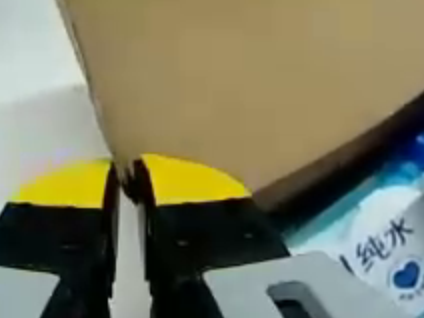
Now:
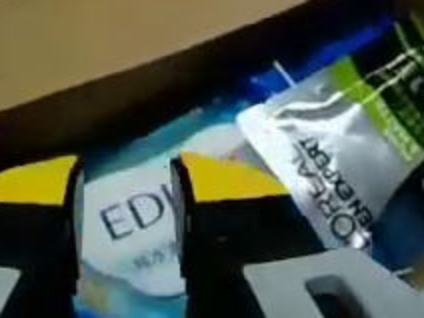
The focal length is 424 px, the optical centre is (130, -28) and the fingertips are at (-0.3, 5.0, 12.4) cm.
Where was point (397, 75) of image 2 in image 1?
out of view
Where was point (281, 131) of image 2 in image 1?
out of view
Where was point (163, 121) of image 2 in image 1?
[342, 192]
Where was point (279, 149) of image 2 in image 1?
out of view
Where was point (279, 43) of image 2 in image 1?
out of view
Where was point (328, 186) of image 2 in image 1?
out of view
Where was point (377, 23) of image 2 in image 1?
out of view
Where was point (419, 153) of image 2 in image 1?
out of view
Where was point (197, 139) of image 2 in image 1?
[369, 205]
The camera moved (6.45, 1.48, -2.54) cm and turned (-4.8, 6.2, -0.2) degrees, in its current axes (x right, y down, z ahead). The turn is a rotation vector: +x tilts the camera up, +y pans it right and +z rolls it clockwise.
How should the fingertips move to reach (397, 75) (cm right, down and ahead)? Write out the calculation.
Match in image 1: out of view, so can't triangulate
Depth by eye ~ 20.7 cm
Right of the camera ~ 15.6 cm
Down from the camera ~ 6.0 cm
Offset = (right, down, depth) - fingertips = (15.6, 6.0, 20.7) - (-0.3, 5.0, 12.4) = (15.9, 1.0, 8.3) cm
Between the fingers? no
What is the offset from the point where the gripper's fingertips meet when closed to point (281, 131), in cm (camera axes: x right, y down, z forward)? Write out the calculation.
Match in image 1: out of view, so can't triangulate
Depth by eye ~ 18.4 cm
Right of the camera ~ 7.2 cm
Down from the camera ~ 7.6 cm
Offset = (right, down, depth) - fingertips = (7.2, 7.6, 18.4) - (-0.3, 5.0, 12.4) = (7.5, 2.6, 6.0) cm
Between the fingers? no
